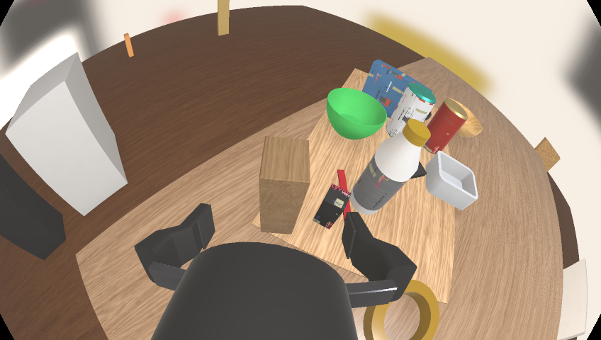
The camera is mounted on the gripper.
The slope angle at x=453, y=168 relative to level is 90 degrees.
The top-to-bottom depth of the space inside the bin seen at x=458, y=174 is 37 mm.
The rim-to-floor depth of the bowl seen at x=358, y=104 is 54 mm.
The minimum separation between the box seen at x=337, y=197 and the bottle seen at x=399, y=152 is 32 mm.
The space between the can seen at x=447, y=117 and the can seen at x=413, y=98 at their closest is 28 mm.
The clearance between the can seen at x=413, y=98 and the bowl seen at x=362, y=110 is 33 mm.
